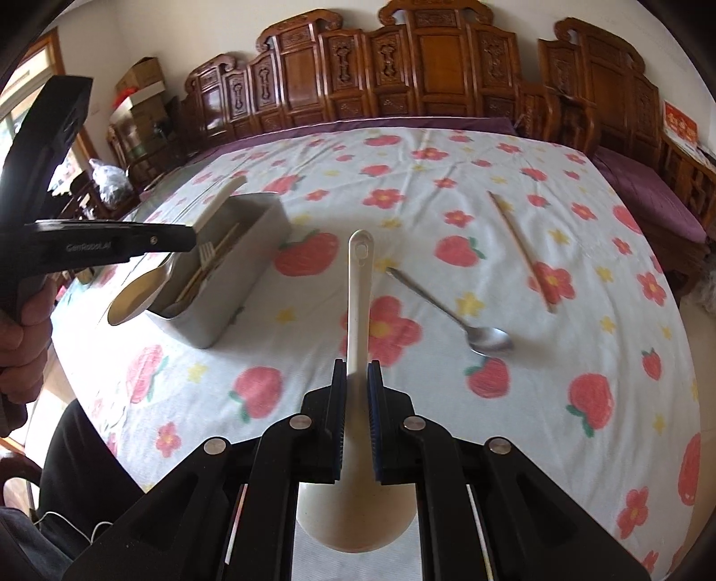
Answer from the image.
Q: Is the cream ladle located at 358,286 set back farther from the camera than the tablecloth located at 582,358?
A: no
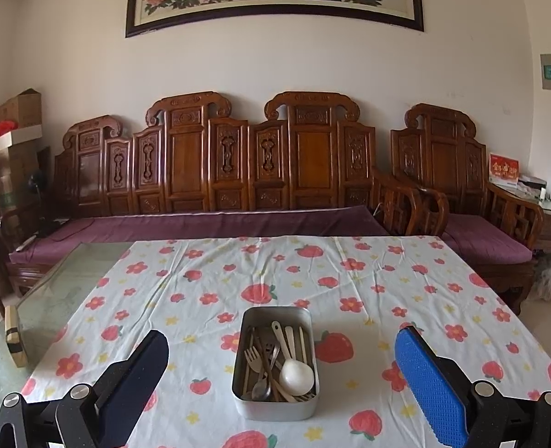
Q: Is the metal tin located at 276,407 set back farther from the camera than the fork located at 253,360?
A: no
